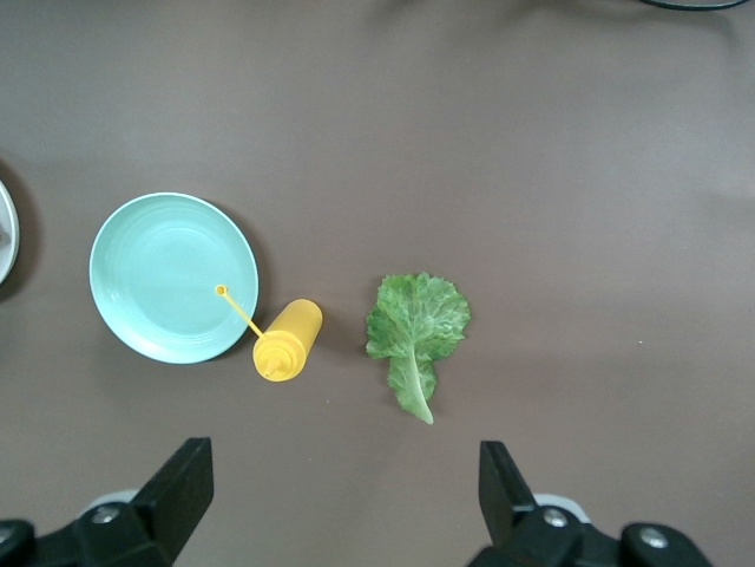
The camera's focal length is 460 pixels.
The mint green plate measures 19.7 centimeters across.
Seen from the camera, the green lettuce leaf lies at a depth of 52.3 centimeters.
The straight-line distance between the mint green plate @ (163,251) and the green lettuce leaf @ (418,319) is 30.8 centimeters.
